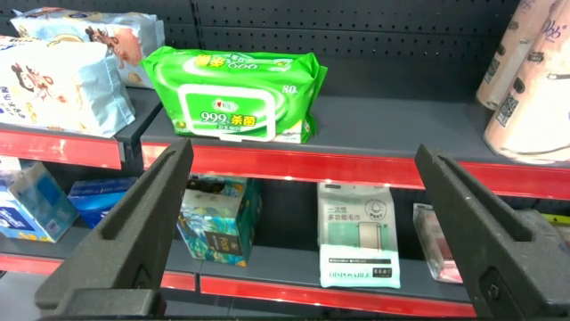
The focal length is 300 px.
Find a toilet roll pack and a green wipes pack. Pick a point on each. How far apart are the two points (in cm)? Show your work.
Toilet roll pack: at (525, 80), depth ≈ 33.2 cm
Green wipes pack: at (237, 94), depth ≈ 32.9 cm
Difference in the image plane ≈ 32.3 cm
Depth difference = 33.2 - 32.9 = 0.3 cm
Total distance = √(difference in the image plane² + depth difference²) = √(32.3² + 0.3²) = 32.3 cm
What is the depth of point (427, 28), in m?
0.535
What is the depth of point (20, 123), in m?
0.394
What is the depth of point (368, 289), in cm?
63.1
